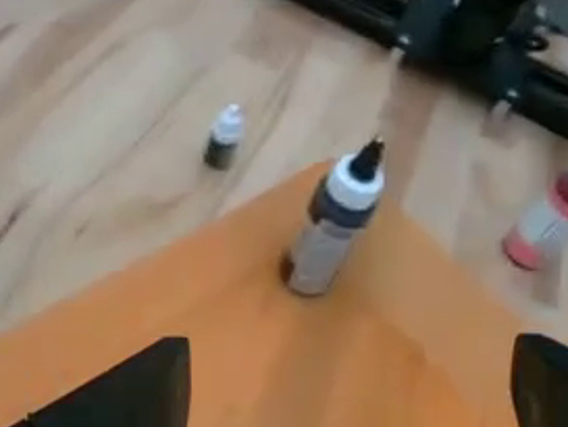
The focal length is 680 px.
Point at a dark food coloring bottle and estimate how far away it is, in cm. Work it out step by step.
Location: (348, 190)
Endpoints: (310, 202), (362, 228)
Size in the image = √((362 − 310)² + (228 − 202)²) = 58 px
Physical size ≈ 3.2 cm
Depth = focal length × physical size / size in the image = 680 × 3.2 / 58 = 37.5 cm
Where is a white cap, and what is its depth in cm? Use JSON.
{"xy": [229, 128], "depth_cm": 44.2}
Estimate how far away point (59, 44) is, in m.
0.494
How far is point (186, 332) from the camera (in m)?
0.383
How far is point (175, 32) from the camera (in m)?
0.548
